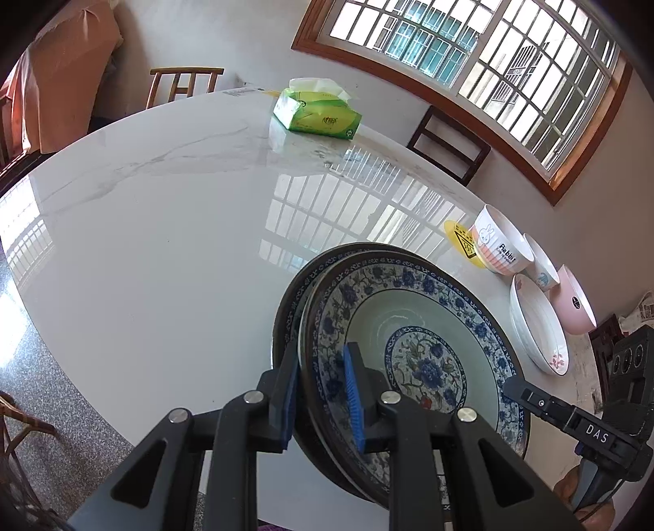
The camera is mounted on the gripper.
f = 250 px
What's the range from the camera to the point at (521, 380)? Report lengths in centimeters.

I'd say 14.4 centimeters.

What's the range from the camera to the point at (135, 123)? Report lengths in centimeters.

That's 25.3 centimeters.

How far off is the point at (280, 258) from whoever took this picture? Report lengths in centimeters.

It's about 19.2 centimeters away.

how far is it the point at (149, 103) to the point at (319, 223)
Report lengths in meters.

1.330 meters or so.

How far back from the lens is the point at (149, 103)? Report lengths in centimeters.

Around 78.8 centimeters.

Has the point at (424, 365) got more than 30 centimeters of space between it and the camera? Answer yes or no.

no

